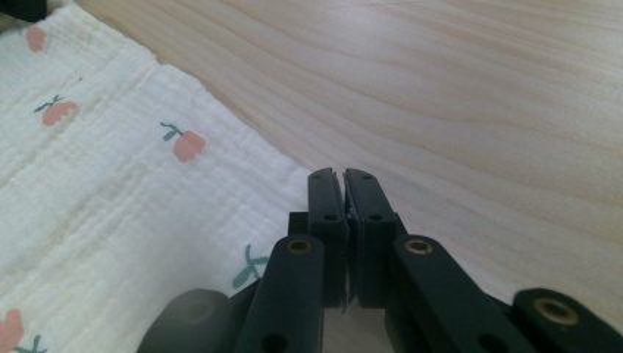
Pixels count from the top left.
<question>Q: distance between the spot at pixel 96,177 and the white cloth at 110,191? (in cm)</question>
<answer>1.3 centimeters</answer>
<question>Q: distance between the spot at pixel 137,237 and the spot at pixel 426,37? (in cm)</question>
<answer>15.0 centimeters</answer>
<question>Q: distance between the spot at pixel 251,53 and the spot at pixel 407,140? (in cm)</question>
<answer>9.1 centimeters</answer>
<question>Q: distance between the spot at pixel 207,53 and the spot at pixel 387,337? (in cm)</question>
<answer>15.5 centimeters</answer>
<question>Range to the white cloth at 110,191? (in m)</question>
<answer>0.137 meters</answer>
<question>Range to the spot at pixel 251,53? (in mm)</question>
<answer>161 millimeters</answer>
